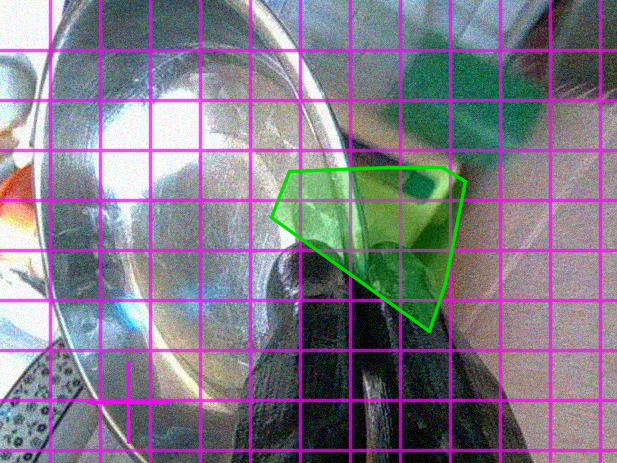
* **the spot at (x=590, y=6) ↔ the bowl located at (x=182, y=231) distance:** 0.33 meters
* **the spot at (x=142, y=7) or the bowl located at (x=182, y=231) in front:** the spot at (x=142, y=7)
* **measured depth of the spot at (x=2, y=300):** 0.41 meters
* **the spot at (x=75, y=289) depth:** 0.20 meters
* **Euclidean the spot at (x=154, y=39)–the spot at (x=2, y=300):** 0.36 meters
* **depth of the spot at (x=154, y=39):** 0.15 meters
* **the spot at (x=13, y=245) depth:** 0.27 meters
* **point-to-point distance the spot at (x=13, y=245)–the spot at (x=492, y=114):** 0.29 meters
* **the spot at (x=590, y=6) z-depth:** 0.33 meters
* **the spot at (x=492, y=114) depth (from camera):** 0.28 meters
